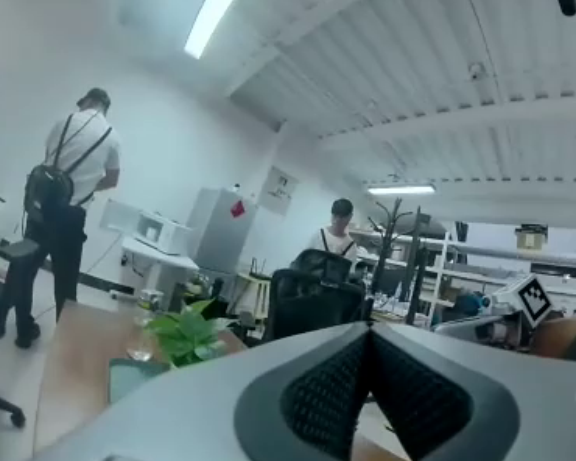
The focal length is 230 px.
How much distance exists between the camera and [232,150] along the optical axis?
3.114m

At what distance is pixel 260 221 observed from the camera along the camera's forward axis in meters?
3.213

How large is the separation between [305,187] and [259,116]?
126.0cm

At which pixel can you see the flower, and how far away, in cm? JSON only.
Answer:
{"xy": [189, 337], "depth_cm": 47.7}

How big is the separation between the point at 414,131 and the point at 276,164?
1.888m

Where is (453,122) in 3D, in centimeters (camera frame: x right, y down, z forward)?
(155.7, -106.9, 173.9)

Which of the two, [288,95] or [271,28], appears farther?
[288,95]

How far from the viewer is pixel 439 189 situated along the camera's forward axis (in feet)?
10.422

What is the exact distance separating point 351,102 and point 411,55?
997 millimetres

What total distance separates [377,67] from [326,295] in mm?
1996

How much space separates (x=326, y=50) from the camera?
5.984 ft

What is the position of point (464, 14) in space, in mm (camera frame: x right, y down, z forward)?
(1052, -1461, 873)

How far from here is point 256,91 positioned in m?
2.946

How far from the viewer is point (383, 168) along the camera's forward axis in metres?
3.630

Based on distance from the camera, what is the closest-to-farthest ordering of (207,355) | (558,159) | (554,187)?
(207,355), (558,159), (554,187)

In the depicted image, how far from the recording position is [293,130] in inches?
132.25

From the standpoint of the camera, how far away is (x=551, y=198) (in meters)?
1.809

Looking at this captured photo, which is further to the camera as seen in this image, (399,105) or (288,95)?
(288,95)
